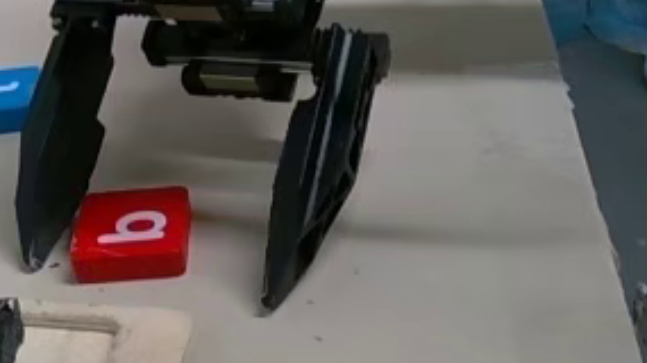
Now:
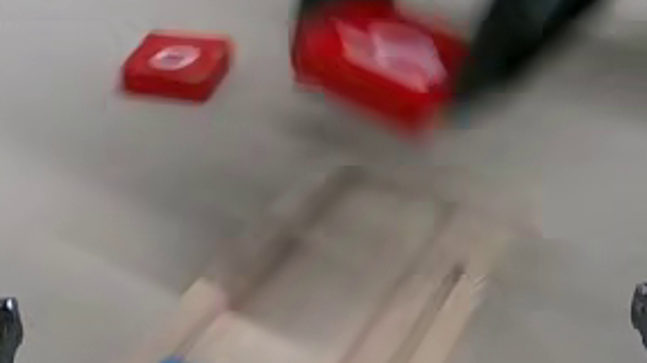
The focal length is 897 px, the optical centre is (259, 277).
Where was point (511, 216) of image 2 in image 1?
[184, 326]
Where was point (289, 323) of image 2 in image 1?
out of view
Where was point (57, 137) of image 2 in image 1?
out of view
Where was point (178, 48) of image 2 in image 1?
out of view
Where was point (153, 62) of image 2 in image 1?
out of view
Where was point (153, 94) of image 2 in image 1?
out of view
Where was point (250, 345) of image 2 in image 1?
out of view
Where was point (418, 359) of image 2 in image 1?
out of view
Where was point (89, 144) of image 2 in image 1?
out of view
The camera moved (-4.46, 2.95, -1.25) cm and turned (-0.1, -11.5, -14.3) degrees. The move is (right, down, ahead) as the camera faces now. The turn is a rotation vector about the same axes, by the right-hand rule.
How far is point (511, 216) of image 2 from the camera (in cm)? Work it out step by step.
Same point in image 1: (184, 326)
Lens distortion: small
Without the rotation = (184, 326) rotated by (0.1, 11.5, 14.3) degrees = (353, 327)
Shift in x = 353 - 511 = -158 px
Pixels from centre = 353 - 259 = 94 px
Depth = (focal length · move right - pixels from centre · move ahead) / shift = (897 · (-4.46) - 94 · (-1.25)) / (-158) = (-4000.62 - (-117.5)) / (-158) = -3883.12 / (-158) = 24.6 cm
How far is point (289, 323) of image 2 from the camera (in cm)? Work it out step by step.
Same point in image 1: out of view, so can't triangulate
Estimated depth ≈ 20.7 cm
